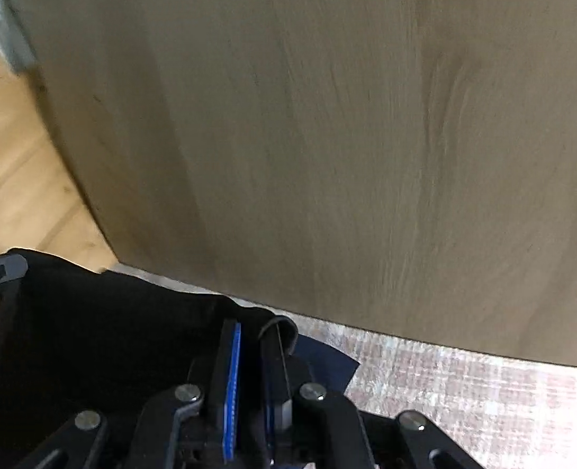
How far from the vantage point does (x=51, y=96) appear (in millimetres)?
234

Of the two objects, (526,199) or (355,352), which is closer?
(526,199)

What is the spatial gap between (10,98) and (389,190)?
0.394m

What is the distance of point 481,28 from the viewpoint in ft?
0.331

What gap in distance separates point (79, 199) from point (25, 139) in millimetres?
102

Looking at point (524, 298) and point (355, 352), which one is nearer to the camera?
point (524, 298)

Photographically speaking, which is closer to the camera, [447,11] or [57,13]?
[447,11]

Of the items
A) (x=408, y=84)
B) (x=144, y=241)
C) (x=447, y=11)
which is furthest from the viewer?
(x=144, y=241)

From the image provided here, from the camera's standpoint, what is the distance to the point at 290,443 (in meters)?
0.063

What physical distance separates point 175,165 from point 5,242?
228 millimetres

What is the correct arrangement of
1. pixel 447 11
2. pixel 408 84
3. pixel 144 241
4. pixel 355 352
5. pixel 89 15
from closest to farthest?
pixel 447 11 < pixel 408 84 < pixel 89 15 < pixel 355 352 < pixel 144 241

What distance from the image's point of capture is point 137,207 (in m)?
0.290

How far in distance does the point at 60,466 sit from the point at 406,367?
251 mm

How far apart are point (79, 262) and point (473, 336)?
41.7 centimetres

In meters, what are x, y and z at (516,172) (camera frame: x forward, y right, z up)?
(0.130, 0.112, 0.030)

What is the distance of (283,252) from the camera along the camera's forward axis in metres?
0.250

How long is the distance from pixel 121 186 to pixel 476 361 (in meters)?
0.354

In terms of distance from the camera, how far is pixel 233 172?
0.215m

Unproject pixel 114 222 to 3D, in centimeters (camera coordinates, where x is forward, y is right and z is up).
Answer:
(33.1, -19.4, 1.5)

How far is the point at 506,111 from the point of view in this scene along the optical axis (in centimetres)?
11.7

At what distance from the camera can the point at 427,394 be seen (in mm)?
220

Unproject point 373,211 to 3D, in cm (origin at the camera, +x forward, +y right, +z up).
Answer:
(18.9, 5.0, 1.4)

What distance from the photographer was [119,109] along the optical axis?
0.700 ft
